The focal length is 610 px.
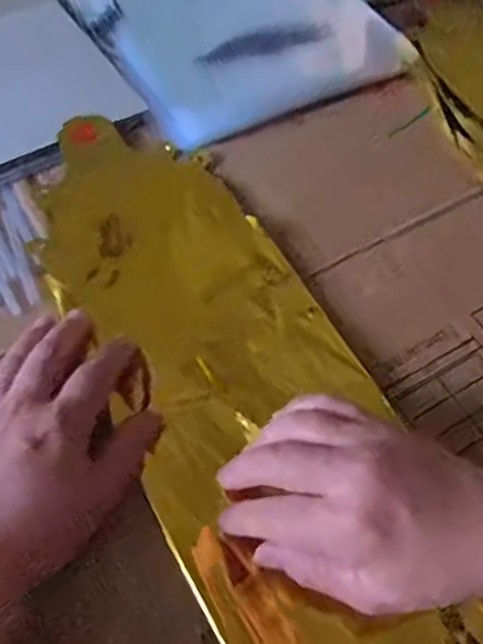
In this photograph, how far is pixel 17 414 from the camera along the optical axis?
29.7 cm

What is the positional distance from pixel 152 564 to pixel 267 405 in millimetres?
103

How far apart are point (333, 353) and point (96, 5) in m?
0.383

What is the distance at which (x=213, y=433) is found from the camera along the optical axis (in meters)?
0.334

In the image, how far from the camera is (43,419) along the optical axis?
0.293 meters

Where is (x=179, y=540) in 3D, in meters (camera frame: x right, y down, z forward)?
(-0.031, 0.111, 0.303)

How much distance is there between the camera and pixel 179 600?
0.284 meters

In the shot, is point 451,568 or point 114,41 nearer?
point 451,568

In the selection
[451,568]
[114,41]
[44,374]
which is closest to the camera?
[451,568]

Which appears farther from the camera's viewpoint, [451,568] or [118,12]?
[118,12]

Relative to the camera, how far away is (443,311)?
38.2cm

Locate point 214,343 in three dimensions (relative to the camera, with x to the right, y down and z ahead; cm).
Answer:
(-1.6, 1.3, 36.1)

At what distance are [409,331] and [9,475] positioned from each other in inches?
9.48

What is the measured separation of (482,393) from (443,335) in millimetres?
43

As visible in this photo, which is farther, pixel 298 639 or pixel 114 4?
pixel 114 4

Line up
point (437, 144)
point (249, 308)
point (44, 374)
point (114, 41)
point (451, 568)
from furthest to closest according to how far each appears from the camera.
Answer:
1. point (114, 41)
2. point (437, 144)
3. point (249, 308)
4. point (44, 374)
5. point (451, 568)

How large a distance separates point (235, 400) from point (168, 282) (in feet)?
0.298

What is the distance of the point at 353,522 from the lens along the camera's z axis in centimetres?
24.1

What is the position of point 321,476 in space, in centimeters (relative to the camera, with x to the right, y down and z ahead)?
(3.5, 6.7, 25.9)

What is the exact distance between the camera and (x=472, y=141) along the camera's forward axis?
465mm

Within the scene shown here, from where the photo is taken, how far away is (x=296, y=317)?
1.208 feet

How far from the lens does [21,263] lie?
40.1 centimetres

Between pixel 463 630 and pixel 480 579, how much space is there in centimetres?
6.0
